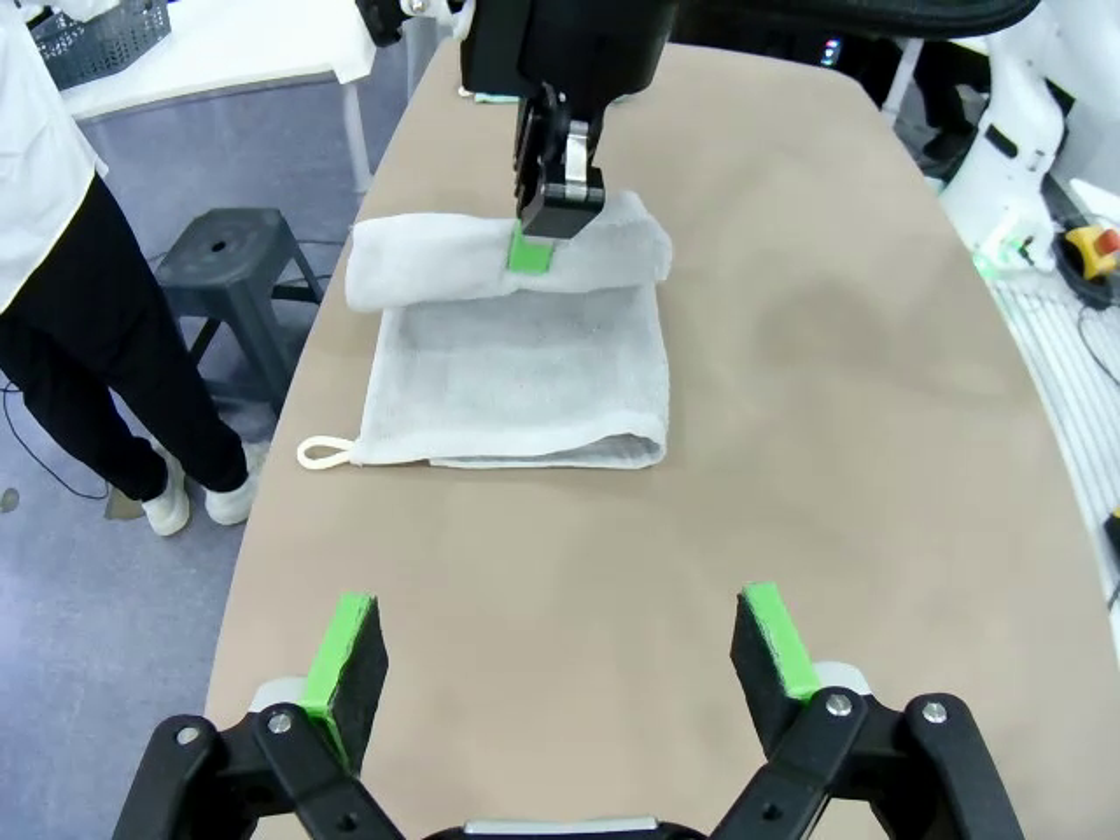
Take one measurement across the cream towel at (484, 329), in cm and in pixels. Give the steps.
Physical size ~ 14.8 cm
Opposite edges: (484, 219), (484, 466)
Apparent size = 466 - 219 = 247 px
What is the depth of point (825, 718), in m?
0.089
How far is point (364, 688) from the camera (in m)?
0.114
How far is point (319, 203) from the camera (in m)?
1.943
